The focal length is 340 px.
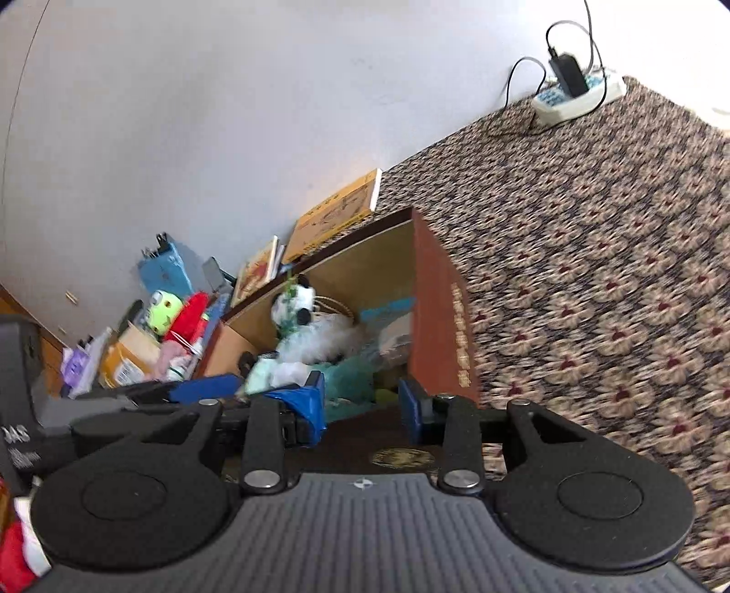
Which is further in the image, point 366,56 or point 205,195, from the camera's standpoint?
point 205,195

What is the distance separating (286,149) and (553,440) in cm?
80.4

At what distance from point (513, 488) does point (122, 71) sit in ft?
3.450

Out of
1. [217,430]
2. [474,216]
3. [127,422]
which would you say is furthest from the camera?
[474,216]

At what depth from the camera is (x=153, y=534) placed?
36 mm

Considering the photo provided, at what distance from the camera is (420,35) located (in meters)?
0.520

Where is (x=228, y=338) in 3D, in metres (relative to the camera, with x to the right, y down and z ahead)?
(-0.195, 0.059, 0.454)

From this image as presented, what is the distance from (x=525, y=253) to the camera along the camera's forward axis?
0.334 metres

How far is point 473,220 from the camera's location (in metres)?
0.427

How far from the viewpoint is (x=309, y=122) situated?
683mm

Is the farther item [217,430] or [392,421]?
[392,421]

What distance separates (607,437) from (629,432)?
0.055 feet

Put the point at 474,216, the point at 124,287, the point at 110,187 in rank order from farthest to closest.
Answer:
the point at 124,287 > the point at 110,187 > the point at 474,216

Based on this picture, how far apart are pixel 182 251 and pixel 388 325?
869mm

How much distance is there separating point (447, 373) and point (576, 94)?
48.5cm

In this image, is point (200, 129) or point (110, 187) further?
point (110, 187)

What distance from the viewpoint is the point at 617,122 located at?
0.346 metres

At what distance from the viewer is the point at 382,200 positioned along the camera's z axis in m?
0.649

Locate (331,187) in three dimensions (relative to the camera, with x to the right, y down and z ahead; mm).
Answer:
(-83, -266, 799)

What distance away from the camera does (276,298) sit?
1.394 ft

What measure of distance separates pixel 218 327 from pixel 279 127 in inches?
19.61

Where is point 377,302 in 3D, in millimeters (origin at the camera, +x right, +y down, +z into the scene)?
(13, 6, 401)

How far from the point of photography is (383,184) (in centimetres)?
70.2
